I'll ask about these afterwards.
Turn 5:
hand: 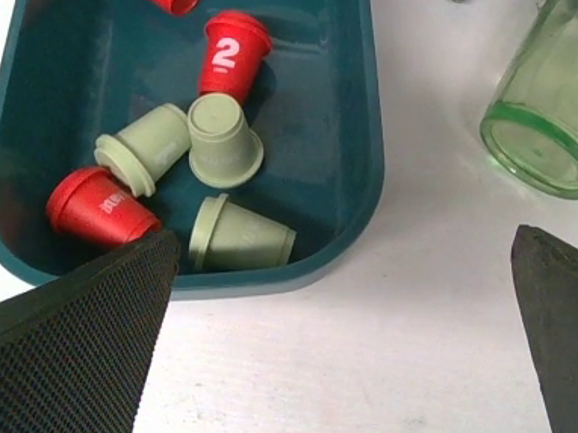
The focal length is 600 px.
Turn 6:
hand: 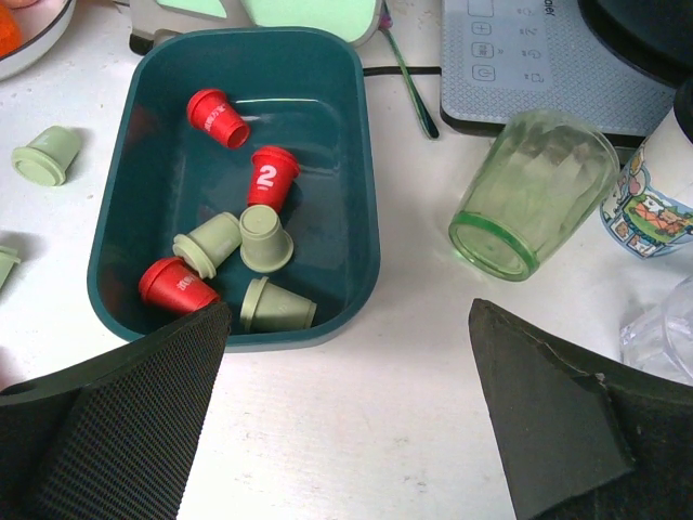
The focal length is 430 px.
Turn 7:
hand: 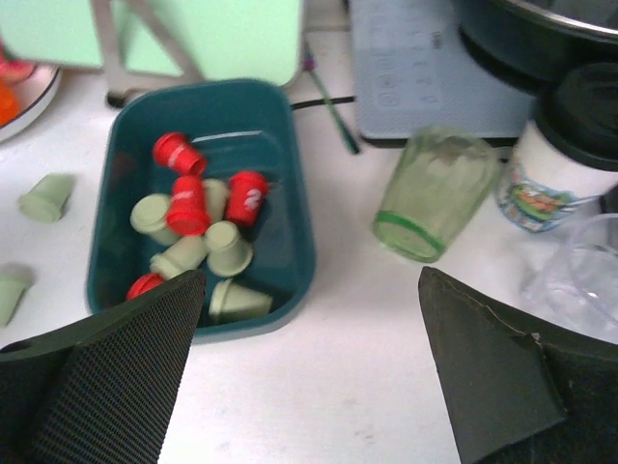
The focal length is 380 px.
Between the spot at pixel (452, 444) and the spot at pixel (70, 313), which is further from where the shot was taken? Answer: The spot at pixel (70, 313)
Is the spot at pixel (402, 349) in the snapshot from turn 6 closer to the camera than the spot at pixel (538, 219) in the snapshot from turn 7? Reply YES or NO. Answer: YES
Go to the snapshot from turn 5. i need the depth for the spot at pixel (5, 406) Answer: Approx. 8.2cm
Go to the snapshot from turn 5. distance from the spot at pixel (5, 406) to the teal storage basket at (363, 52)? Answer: Approx. 21.3cm
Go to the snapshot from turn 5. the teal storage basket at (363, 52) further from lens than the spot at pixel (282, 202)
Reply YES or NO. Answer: NO
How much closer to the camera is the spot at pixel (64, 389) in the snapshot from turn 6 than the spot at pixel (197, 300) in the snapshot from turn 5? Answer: 21.5cm
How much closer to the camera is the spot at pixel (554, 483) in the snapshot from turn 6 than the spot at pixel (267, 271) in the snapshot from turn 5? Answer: 13.6cm
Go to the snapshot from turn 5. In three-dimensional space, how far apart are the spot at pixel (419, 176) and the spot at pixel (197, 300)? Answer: Approx. 12.7cm
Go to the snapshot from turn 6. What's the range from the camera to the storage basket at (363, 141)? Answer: Approx. 27.3cm
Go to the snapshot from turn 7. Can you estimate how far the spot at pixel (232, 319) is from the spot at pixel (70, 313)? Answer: Approx. 15.0cm
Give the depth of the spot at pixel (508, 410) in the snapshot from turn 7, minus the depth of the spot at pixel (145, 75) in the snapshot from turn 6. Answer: -21.8cm
